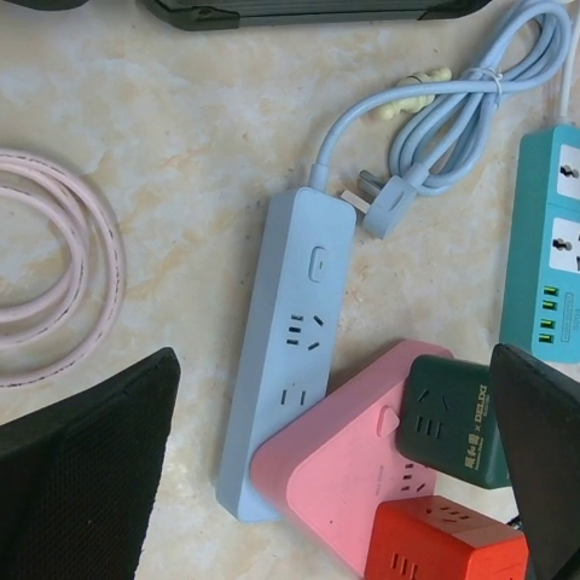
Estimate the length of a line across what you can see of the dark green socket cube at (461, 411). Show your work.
Physical size ≈ 5.5 cm
Edge pixels: (451, 475), (470, 363)
Size in pixels = √((470 - 451)² + (475 - 363)²) = 114 px
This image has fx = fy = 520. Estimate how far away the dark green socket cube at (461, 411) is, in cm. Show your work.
Depth = focal length × physical size / size in pixels = 520 × 5.5 / 114 = 25.1 cm
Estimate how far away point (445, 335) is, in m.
0.347
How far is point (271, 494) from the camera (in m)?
0.249
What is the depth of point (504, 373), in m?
0.135
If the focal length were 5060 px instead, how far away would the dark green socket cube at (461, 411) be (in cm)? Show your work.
Depth = focal length × physical size / size in pixels = 5060 × 5.5 / 114 = 244.1 cm
